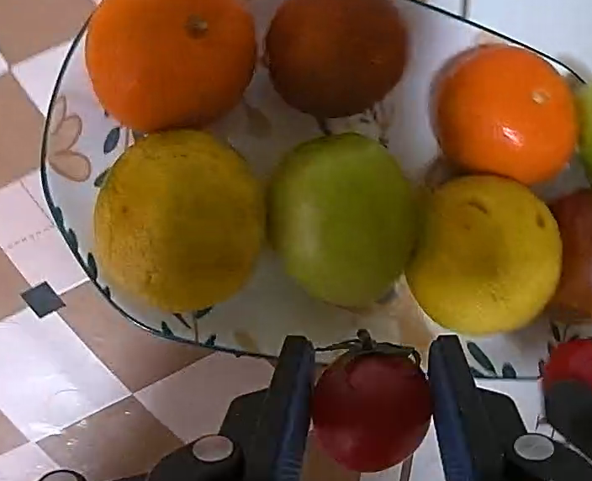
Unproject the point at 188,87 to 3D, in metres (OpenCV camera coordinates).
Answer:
(-0.036, -0.049, 0.160)

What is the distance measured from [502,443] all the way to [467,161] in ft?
0.483

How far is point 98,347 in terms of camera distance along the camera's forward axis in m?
0.198

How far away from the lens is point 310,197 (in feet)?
0.536

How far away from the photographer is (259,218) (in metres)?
0.162

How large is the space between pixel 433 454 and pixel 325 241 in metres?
0.133

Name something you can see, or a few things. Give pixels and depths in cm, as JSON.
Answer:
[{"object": "dark red tomato", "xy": [370, 421], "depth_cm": 10.7}, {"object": "plate", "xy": [70, 138], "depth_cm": 17.7}]

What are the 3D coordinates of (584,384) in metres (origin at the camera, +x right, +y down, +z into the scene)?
(0.098, 0.052, 0.154)

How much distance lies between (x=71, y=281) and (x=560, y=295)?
203 millimetres

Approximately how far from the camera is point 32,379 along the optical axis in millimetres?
190

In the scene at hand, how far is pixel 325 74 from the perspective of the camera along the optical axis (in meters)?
0.172

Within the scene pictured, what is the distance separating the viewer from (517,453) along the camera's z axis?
0.242ft

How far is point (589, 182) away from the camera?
0.716 ft

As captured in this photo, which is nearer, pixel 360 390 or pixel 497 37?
pixel 360 390

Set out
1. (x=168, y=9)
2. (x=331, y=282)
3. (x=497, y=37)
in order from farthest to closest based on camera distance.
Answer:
(x=497, y=37) → (x=331, y=282) → (x=168, y=9)

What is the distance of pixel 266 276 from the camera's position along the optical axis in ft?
0.674

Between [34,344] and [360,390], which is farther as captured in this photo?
[34,344]

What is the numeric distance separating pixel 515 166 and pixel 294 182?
0.309 feet
